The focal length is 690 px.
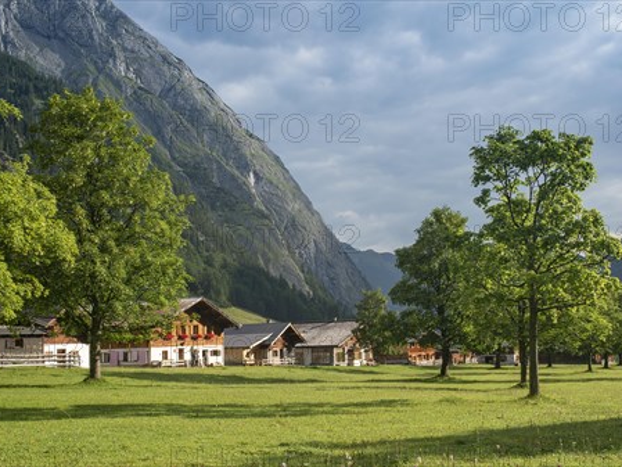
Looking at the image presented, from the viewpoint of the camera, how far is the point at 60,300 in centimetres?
4295

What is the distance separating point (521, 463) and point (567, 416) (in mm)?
14006

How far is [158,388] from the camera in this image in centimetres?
4702

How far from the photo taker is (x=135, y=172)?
4558 cm

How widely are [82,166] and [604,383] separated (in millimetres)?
45992

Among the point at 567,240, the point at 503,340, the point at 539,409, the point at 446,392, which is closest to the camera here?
the point at 539,409

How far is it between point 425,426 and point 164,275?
83.7ft

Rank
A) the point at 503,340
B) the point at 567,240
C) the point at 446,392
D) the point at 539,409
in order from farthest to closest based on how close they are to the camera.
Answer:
the point at 503,340
the point at 446,392
the point at 567,240
the point at 539,409

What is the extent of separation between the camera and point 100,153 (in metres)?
44.7

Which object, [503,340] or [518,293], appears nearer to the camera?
[518,293]

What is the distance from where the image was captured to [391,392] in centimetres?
4460

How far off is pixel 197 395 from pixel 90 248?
10.8 meters

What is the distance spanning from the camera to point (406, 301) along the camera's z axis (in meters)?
70.3

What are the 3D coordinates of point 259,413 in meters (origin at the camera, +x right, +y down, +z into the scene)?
(-2.18, 7.67, 29.47)

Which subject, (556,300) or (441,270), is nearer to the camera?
(556,300)

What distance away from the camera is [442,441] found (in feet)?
64.0

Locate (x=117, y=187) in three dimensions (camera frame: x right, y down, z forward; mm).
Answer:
(-12630, -2976, 44975)

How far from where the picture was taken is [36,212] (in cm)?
2803

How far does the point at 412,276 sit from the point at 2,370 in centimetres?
3937

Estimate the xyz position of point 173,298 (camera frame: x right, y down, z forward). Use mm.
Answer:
(-9253, 4394, 46624)

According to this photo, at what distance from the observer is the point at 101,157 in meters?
45.0

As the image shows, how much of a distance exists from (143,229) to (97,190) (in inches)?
151
